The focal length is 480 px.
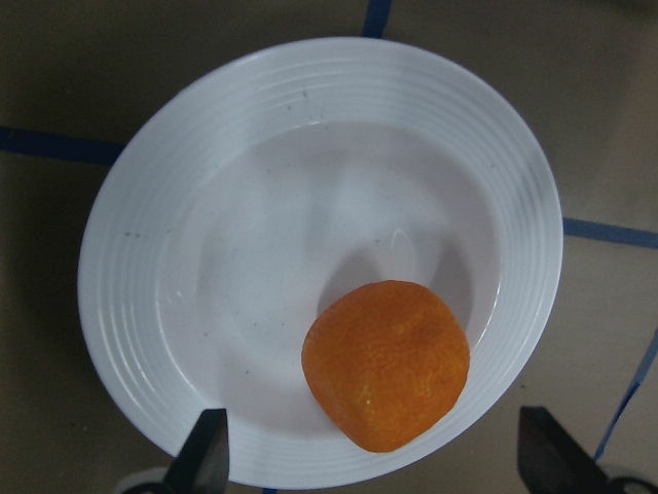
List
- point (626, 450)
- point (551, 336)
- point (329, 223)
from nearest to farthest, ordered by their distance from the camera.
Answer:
1. point (329, 223)
2. point (551, 336)
3. point (626, 450)

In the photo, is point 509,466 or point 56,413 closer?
point 56,413

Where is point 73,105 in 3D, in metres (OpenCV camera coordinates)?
(-0.104, -0.056, 0.189)

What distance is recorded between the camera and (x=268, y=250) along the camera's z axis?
22.2 centimetres

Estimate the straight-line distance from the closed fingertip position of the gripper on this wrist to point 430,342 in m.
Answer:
0.05

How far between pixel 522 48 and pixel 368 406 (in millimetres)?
178

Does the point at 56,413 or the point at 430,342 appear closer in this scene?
the point at 430,342

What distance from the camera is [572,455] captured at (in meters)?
0.12

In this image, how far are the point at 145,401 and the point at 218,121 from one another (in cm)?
12.2

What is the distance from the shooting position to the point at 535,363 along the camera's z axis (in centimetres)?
29.7

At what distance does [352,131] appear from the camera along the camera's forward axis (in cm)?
20.0

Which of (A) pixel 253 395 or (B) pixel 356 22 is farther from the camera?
(A) pixel 253 395

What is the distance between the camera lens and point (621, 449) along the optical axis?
34.1 centimetres

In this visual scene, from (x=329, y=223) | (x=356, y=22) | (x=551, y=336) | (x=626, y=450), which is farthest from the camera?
(x=626, y=450)

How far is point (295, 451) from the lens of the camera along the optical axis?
0.794ft

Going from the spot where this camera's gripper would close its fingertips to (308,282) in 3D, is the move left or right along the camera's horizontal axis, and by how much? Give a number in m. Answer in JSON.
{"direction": "left", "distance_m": 0.024}

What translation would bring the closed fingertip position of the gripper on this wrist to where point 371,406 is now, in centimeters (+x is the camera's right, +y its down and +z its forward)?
(0.4, 0.7, 3.5)

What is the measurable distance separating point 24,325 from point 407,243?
7.10 inches

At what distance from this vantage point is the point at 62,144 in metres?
0.19

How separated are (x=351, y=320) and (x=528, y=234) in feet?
0.33

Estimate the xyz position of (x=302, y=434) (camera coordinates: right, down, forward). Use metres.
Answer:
(-0.016, 0.096, 0.243)

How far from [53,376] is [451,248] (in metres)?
0.20

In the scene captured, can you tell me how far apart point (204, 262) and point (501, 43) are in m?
0.17

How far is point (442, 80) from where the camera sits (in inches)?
7.45

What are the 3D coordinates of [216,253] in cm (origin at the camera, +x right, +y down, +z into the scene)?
(-5.2, 0.3, 21.2)

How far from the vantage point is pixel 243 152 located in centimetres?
18.9

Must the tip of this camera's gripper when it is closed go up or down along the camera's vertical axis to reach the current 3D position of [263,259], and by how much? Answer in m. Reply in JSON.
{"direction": "up", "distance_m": 0.052}
